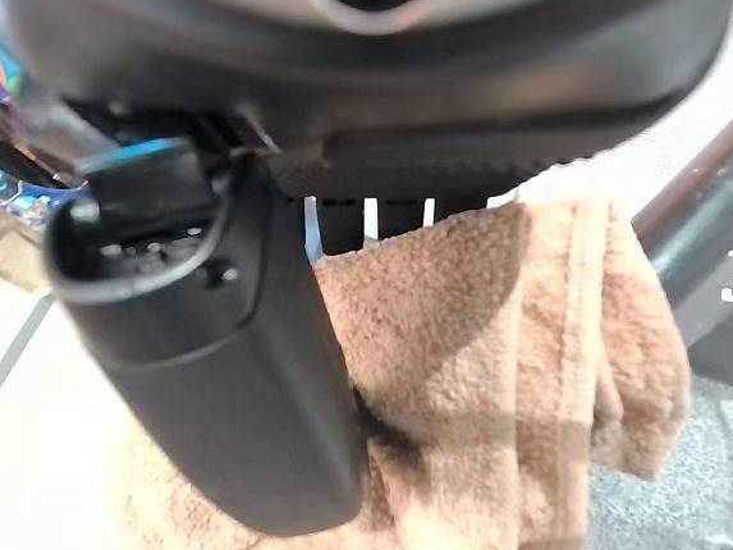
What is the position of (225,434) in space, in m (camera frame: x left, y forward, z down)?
(0.026, 0.069, 0.029)

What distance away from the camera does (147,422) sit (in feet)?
0.22

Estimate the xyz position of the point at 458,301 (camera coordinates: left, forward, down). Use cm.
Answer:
(-2.1, 8.9, 0.6)

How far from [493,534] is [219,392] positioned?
7.4 cm

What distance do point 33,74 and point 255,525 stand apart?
0.10 m

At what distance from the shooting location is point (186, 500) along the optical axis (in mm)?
110

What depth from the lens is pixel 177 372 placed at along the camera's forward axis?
61 mm

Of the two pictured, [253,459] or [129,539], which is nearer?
[253,459]

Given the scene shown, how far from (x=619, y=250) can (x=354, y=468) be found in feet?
0.26

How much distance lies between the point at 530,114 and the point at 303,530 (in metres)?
0.10

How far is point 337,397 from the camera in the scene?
8.1 cm

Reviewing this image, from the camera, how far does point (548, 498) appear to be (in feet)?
0.28

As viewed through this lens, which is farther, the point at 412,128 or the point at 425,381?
the point at 425,381

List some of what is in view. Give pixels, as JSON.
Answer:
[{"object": "cloth", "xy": [496, 358]}]

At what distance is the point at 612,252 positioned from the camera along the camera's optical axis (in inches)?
3.63

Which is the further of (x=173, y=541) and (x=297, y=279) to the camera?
(x=173, y=541)

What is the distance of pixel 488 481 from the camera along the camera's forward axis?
88 mm

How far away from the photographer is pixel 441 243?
9.1 centimetres
